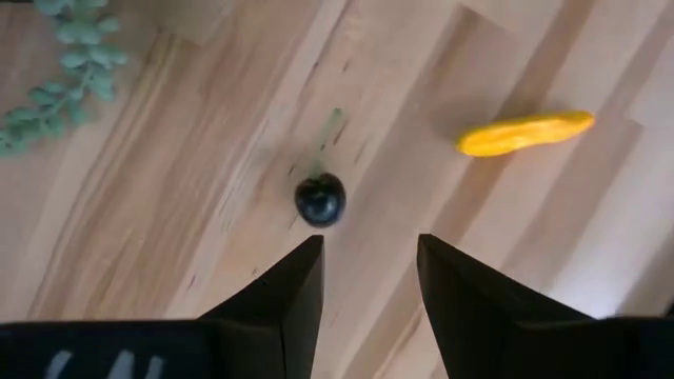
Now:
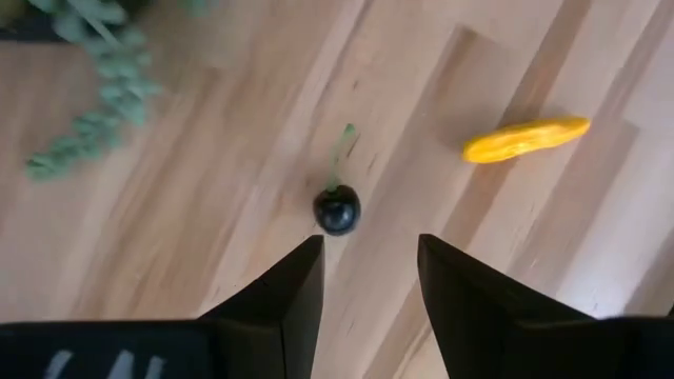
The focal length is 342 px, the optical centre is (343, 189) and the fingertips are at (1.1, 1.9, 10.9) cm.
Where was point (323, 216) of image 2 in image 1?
[304, 206]
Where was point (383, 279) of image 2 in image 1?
[368, 274]
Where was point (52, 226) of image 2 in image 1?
[11, 206]
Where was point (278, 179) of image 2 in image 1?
[259, 164]
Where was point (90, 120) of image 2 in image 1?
[51, 91]
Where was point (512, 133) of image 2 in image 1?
[511, 125]
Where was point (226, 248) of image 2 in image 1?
[202, 236]
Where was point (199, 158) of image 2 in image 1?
[174, 137]
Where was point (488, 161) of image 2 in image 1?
[484, 155]
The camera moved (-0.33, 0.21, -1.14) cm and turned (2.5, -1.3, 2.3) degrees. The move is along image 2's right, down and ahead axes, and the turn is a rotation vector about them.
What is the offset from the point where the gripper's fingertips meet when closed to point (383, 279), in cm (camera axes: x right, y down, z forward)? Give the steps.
In image 1: (368, 274)
Lens distortion: small
Without the rotation = (368, 274) rotated by (-2.5, 1.3, -2.3) degrees = (380, 289)
Disparity in y = 289 - 279 = 10 px
Pixels from centre = 289 - 189 = 100 px
Depth = (focal length × move down - pixels from centre × move ahead) / disparity = (342 × 0.21 - 100 × (-1.14)) / 10 = (71.82 - (-114)) / 10 = 185.82 / 10 = 18.6 cm
Right of the camera = (x - centre x) × depth / focal length = (383 - 343) × 18.6 / 342 = 2.2 cm
Down from the camera = (y - centre y) × depth / focal length = (279 - 189) × 18.6 / 342 = 4.9 cm
Offset = (right, down, depth) - fingertips = (2.2, 4.9, 18.6) - (1.1, 1.9, 10.9) = (1.1, 3.0, 7.7) cm
Between the fingers? no
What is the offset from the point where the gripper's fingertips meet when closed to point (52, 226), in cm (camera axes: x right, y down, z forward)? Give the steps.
In image 1: (11, 206)
Lens distortion: small
Without the rotation = (11, 206) rotated by (-2.5, 1.3, -2.3) degrees = (26, 233)
Disparity in x = 26 - 52 = -26 px
Pixels from centre = 26 - 343 = -317 px
Depth = (focal length × move right - pixels from centre × move ahead) / disparity = (342 × (-0.33) - (-317) × (-1.14)) / (-26) = (-112.86 - 361.38) / (-26) = -474.24 / (-26) = 18.2 cm
Right of the camera ≈ -15.7 cm
Down from the camera ≈ 2.0 cm
Offset = (right, down, depth) - fingertips = (-15.7, 2.0, 18.2) - (1.1, 1.9, 10.9) = (-16.8, 0.1, 7.3) cm
Between the fingers? no
